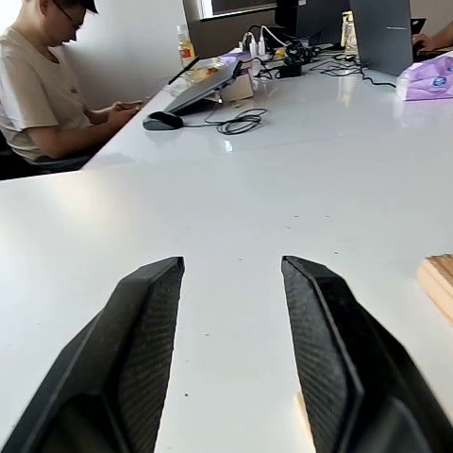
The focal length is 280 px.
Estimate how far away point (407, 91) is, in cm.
61.0
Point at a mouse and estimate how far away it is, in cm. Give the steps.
Location: (159, 120)
Opposite edges: (143, 121), (182, 121)
Size in the image = 182 − 143 = 39 px
Real size ≈ 10.7 cm
Depth = focal length × real size / size in the image = 280 × 10.7 / 39 = 76.8 cm
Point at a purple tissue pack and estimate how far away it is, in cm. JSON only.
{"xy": [443, 77], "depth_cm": 57.1}
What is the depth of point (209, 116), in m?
0.790
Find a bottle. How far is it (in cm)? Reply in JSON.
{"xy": [187, 49], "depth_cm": 113.7}
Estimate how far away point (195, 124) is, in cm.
76.4
